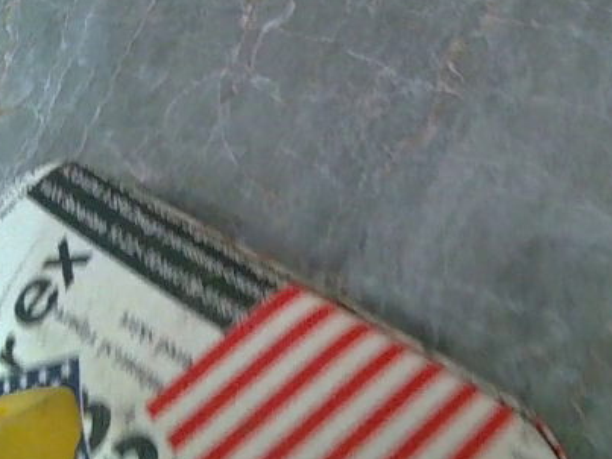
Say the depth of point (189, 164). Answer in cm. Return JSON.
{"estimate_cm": 17.5}
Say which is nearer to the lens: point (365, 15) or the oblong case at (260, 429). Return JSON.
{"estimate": "oblong case at (260, 429)"}
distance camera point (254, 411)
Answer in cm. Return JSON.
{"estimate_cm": 12.3}
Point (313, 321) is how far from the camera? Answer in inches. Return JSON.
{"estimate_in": 5.0}
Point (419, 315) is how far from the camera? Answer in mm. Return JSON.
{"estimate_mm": 146}
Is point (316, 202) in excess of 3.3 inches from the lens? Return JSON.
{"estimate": true}
